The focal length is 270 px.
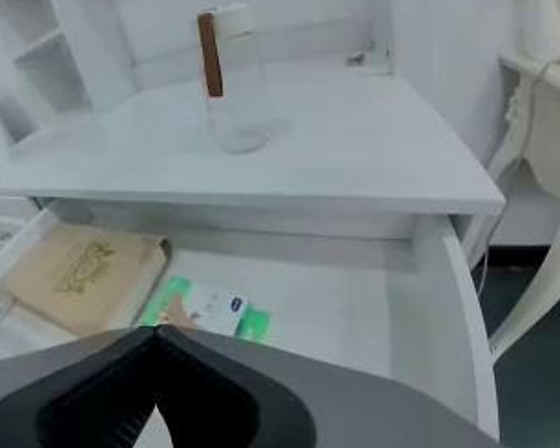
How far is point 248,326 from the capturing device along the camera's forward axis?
0.287 m

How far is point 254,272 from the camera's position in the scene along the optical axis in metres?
0.359

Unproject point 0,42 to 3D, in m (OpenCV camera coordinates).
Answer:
(-0.742, -0.523, 0.400)

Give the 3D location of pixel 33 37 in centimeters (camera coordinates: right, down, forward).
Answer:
(-71.3, -59.2, 49.7)

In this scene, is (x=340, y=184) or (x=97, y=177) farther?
(x=97, y=177)

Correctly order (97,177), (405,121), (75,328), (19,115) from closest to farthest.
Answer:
(75,328)
(97,177)
(405,121)
(19,115)

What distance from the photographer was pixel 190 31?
64.4cm

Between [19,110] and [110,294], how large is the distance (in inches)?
49.06

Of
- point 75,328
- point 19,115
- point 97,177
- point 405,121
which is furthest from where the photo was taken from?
point 19,115

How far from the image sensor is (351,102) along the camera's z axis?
1.376 ft

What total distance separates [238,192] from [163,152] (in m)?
0.164

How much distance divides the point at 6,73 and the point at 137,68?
71.8 centimetres

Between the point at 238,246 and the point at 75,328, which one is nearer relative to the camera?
the point at 75,328

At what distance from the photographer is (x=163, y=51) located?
0.681 metres

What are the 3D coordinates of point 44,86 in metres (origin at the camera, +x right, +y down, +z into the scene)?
(-0.705, -0.437, 0.576)

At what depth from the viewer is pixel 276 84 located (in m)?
0.537

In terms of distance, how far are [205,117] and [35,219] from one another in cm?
34.1

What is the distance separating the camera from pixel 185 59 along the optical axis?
69.2cm

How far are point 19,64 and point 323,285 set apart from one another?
94.1 centimetres

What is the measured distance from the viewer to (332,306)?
0.324 metres

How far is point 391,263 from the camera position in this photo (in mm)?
367

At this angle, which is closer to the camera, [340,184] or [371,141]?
[340,184]

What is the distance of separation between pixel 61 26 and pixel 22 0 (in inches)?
12.76
